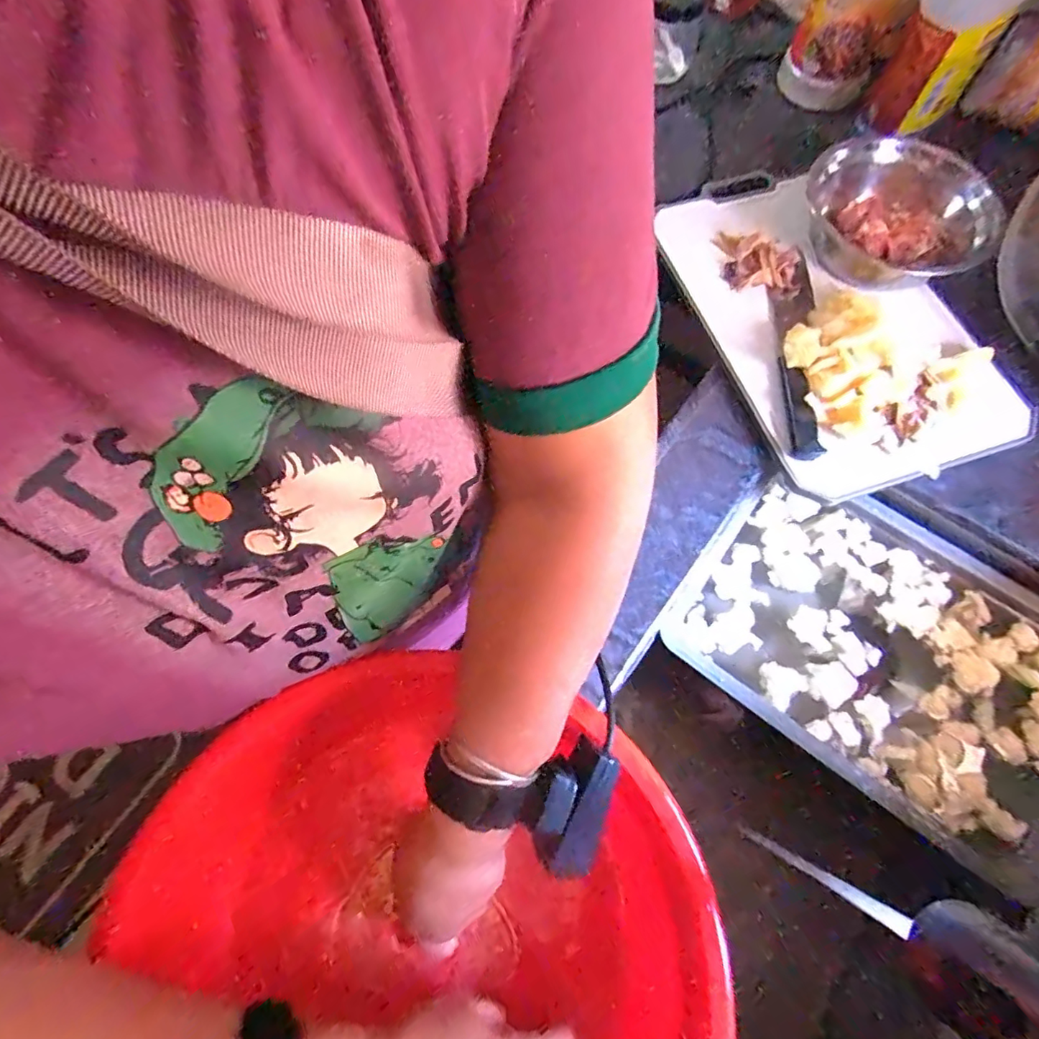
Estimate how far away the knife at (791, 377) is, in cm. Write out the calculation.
Edges: (800, 253), (823, 452)
Real span across the view ≈ 19.6 cm
Span in the image = √((823 - 800)² + (452 - 253)²) = 200 px
Focal length ≈ 530 px
Distance from the camera = focal length × real span / span in the image = 530 × 19.6 / 200 = 51.9 cm
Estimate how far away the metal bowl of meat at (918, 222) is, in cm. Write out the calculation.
Edges: (808, 211), (1005, 211)
Real span across the view ≈ 20.3 cm
Span in the image = 1005 - 808 = 197 px
Distance from the camera = focal length × real span / span in the image = 530 × 20.3 / 197 = 54.6 cm
